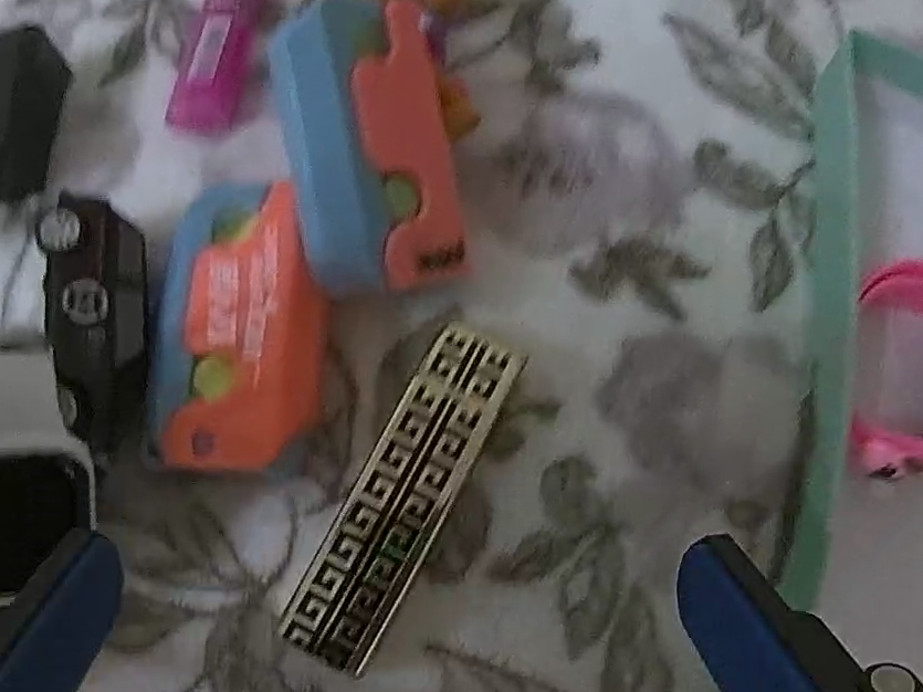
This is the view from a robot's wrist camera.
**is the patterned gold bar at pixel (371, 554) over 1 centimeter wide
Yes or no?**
Yes.

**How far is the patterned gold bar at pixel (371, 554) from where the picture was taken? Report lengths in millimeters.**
The patterned gold bar at pixel (371, 554) sits about 139 millimeters away.

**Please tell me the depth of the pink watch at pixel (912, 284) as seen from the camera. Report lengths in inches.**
5.7 inches.

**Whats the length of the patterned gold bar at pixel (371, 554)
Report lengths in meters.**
0.079 meters, roughly.

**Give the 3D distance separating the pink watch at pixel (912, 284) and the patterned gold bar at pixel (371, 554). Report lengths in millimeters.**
~156 millimeters

